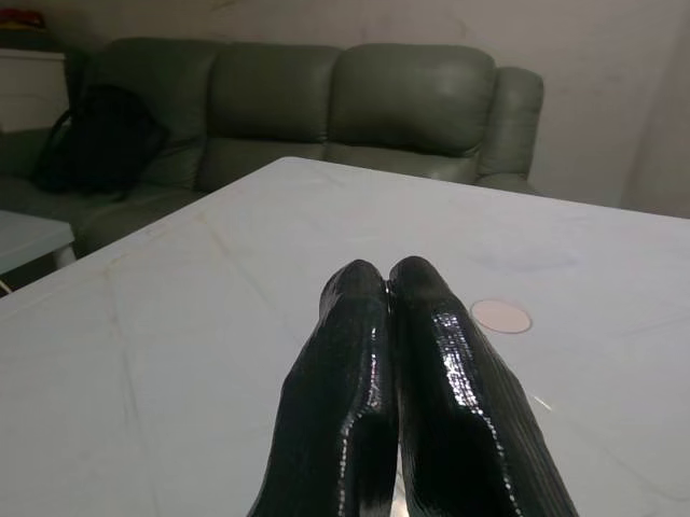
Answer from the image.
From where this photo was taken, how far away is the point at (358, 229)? I'd estimate 49.0 cm.
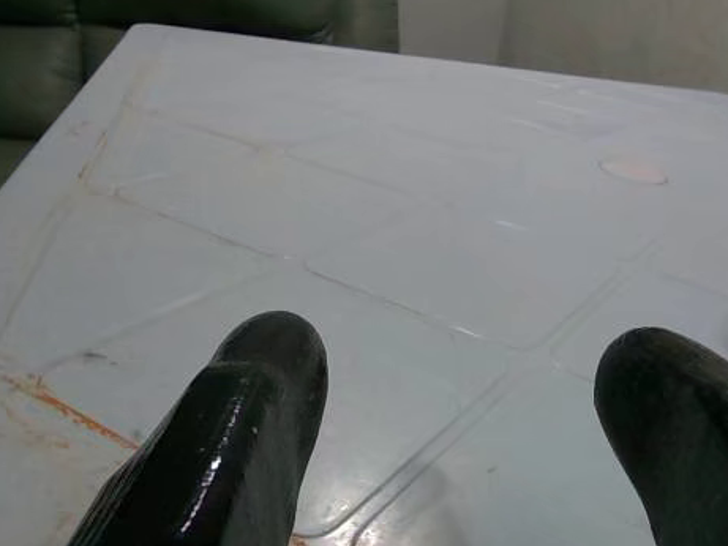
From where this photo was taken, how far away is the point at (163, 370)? I'd estimate 21.2 cm.
